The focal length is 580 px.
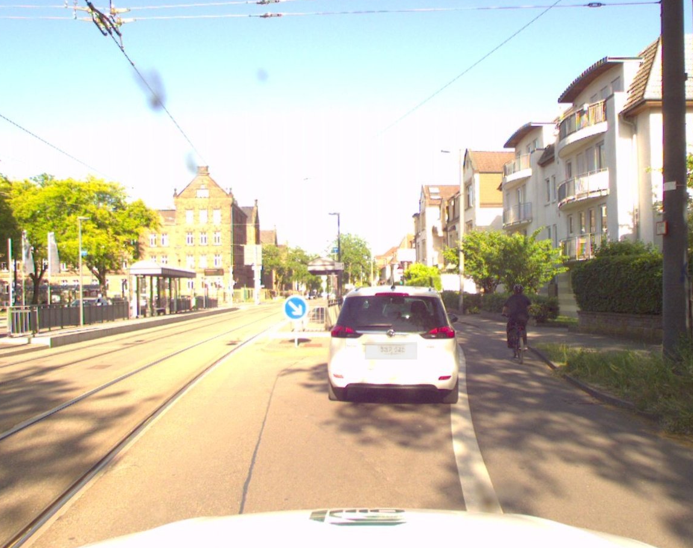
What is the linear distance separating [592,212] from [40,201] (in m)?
45.9

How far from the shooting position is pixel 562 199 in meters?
28.7

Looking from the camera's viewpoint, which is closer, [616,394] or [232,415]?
[232,415]

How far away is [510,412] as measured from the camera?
7272 millimetres

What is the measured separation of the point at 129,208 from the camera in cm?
5968

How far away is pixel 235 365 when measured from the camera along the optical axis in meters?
12.4

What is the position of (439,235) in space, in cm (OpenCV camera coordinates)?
(1023, -413, 6367)

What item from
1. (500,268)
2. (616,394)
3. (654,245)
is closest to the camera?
(616,394)

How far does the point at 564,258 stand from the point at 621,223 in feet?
12.2

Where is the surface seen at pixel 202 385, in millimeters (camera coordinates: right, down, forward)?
(-2378, 1844, 9704)

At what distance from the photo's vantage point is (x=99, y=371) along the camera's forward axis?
1187cm

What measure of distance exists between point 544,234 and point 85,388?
29.6 metres

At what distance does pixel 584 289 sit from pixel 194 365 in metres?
12.2

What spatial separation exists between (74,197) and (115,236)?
189 inches

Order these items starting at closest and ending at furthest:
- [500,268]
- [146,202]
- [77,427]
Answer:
[77,427], [500,268], [146,202]

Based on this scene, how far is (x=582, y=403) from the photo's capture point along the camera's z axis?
315 inches

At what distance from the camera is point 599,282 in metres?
17.2

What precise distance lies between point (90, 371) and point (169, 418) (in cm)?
560

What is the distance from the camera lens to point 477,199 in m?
49.6

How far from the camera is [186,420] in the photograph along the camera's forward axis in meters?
7.12

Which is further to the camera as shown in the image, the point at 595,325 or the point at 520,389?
the point at 595,325

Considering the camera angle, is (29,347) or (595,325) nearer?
(29,347)

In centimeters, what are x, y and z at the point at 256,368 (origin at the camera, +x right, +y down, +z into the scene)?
(-179, 189, 1171)
